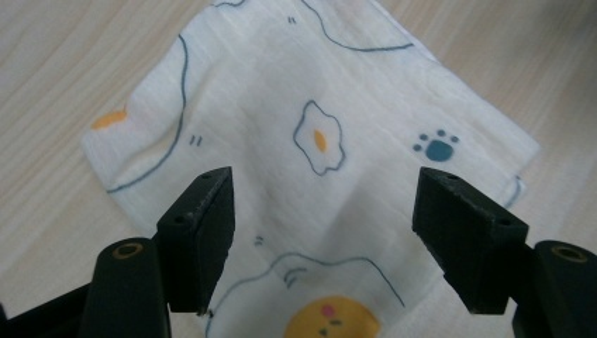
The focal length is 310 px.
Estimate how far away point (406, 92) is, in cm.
13.1
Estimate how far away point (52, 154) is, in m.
0.142
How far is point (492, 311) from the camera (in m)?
0.071
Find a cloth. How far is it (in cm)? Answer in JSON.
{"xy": [294, 92], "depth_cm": 13.5}
